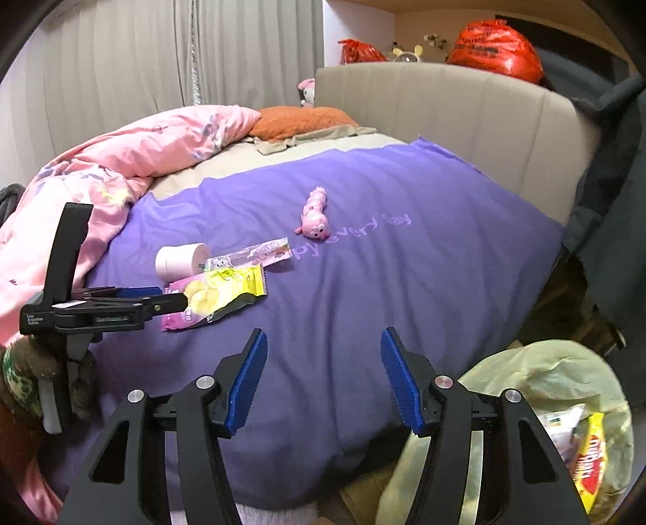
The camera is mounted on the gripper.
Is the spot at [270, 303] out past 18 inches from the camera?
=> No.
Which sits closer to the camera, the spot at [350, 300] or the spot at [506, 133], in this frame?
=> The spot at [350, 300].
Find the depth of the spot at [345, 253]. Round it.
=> Approximately 13 inches.
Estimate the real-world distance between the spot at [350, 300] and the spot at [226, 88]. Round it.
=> Approximately 84 inches.
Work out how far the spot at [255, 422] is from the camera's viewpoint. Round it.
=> Approximately 7 inches.
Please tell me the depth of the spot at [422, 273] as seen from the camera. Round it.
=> Approximately 11 inches.
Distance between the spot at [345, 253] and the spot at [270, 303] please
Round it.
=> Approximately 5 inches.
